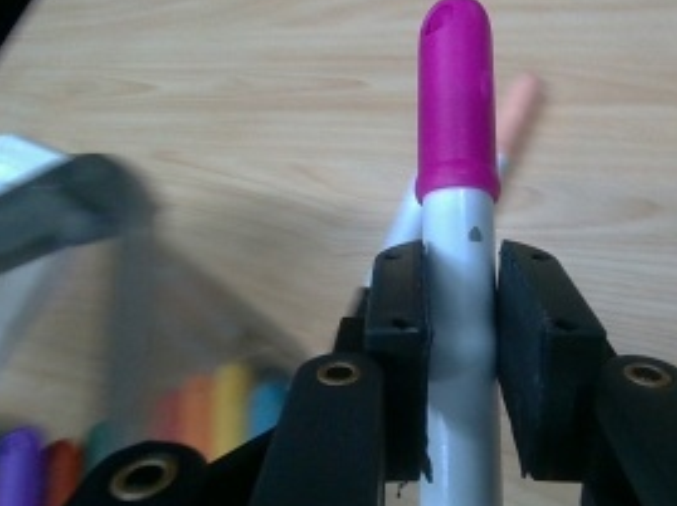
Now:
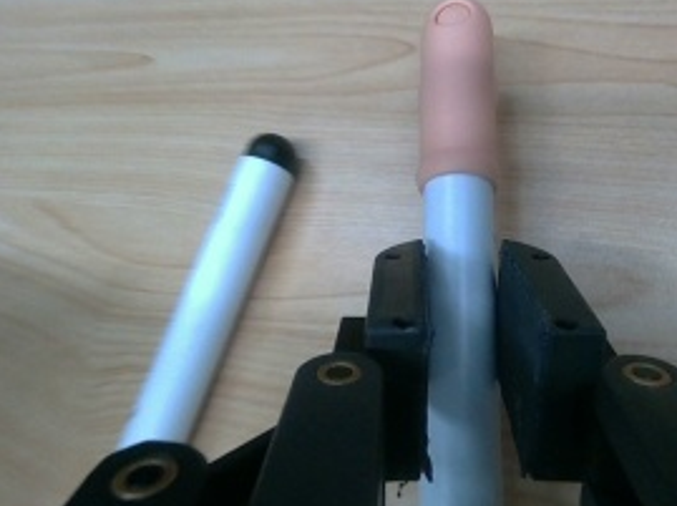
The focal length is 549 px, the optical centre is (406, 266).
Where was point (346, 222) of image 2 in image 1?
hidden
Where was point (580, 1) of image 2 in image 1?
[636, 59]
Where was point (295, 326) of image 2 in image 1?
hidden
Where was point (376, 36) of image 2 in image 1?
[512, 75]
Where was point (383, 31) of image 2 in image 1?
[517, 72]
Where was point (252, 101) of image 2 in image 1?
hidden
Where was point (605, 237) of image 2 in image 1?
[642, 184]
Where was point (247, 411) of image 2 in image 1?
hidden
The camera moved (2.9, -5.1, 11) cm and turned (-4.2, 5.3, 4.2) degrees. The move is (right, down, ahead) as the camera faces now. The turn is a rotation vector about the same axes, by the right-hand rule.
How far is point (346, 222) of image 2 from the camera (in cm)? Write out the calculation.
In image 1: hidden, so can't triangulate
Depth by eye: about 14.6 cm
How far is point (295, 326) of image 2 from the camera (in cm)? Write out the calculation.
In image 1: hidden, so can't triangulate
Depth by eye: about 14.1 cm
